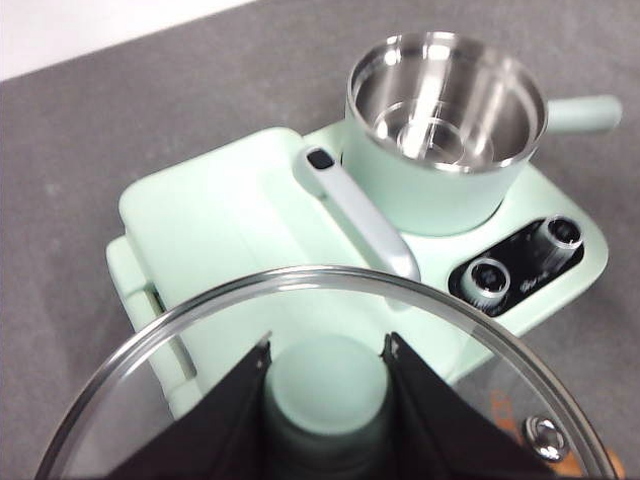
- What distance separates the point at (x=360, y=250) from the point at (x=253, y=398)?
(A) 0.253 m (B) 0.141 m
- (A)
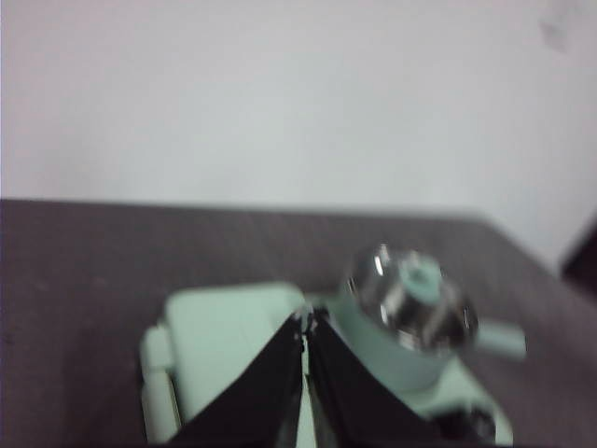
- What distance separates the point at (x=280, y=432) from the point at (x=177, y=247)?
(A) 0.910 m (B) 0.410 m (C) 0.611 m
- (C)
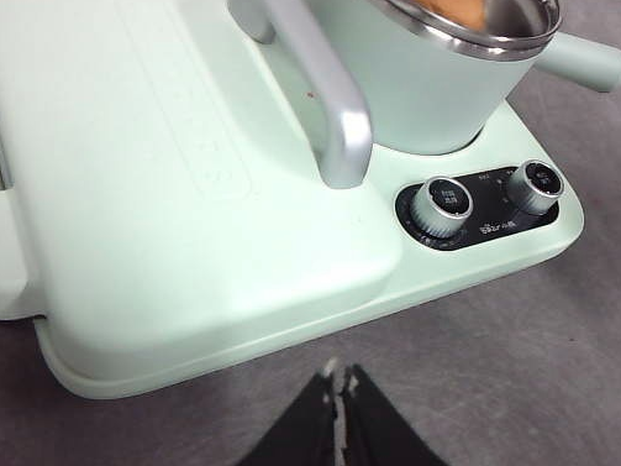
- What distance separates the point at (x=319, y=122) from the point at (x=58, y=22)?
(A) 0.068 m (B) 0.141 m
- (B)
